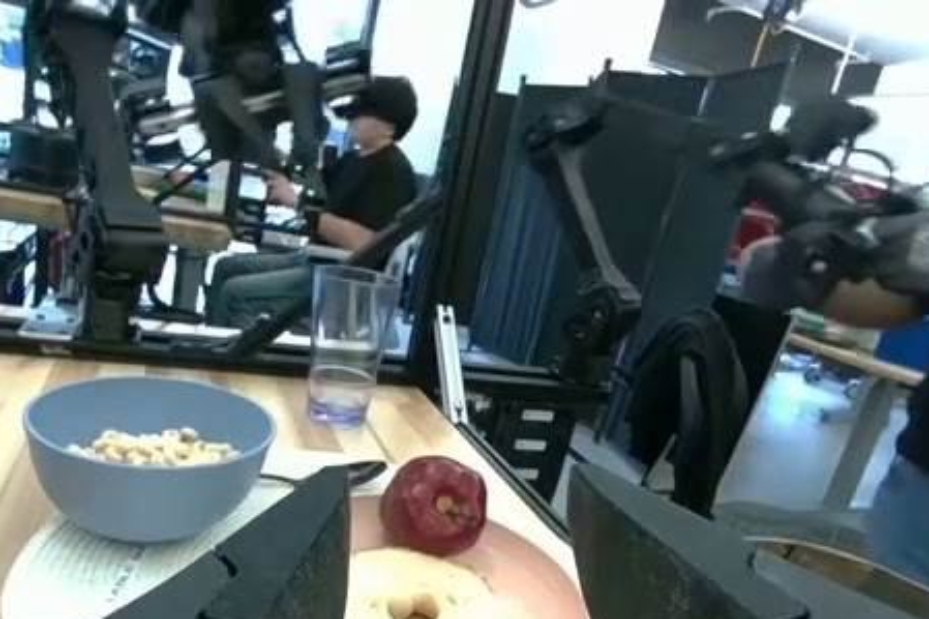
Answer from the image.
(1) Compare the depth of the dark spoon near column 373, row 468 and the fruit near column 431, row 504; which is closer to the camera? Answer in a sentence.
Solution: For the dark spoon near column 373, row 468 versus the fruit near column 431, row 504, closer to the camera is the fruit.
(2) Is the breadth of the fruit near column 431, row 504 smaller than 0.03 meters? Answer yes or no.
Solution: no
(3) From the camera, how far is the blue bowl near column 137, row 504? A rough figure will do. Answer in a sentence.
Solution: The camera sees the blue bowl near column 137, row 504 at a depth of 0.38 meters.
